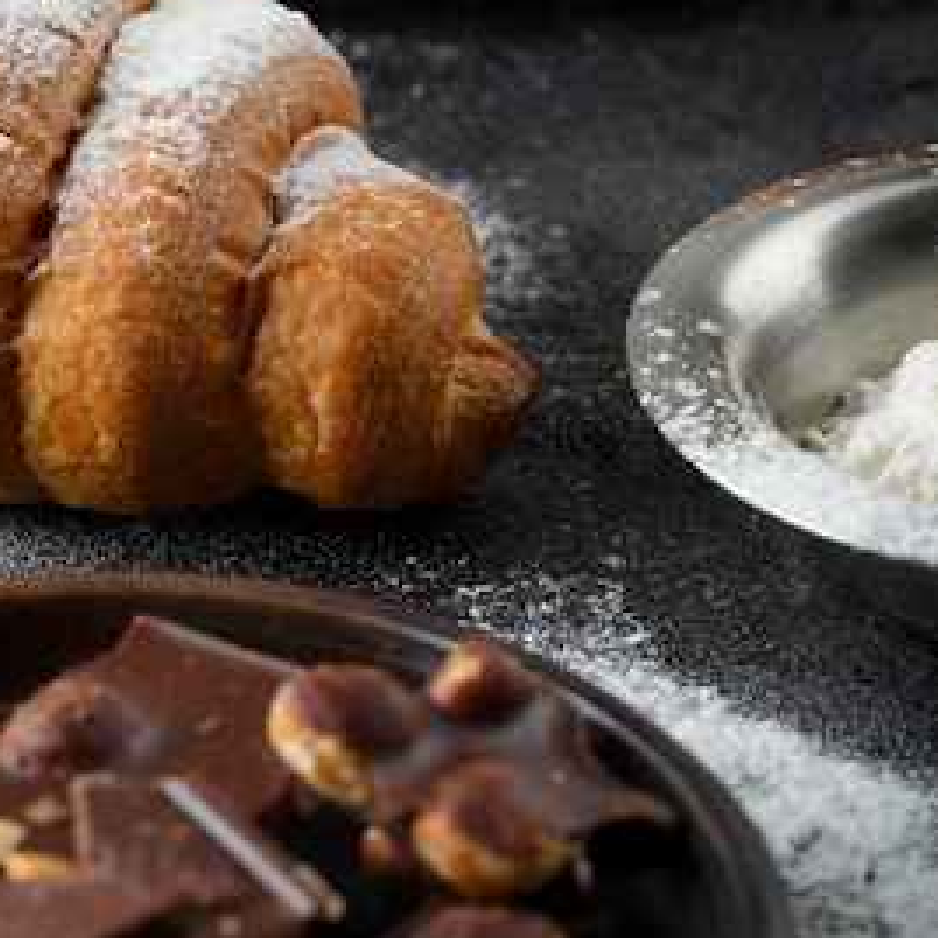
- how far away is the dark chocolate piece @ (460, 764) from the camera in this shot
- 511 mm
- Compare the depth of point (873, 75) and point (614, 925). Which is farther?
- point (873, 75)
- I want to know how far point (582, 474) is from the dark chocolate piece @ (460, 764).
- 123 mm
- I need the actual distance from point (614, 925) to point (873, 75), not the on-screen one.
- 247 mm
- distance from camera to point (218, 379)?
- 600 mm
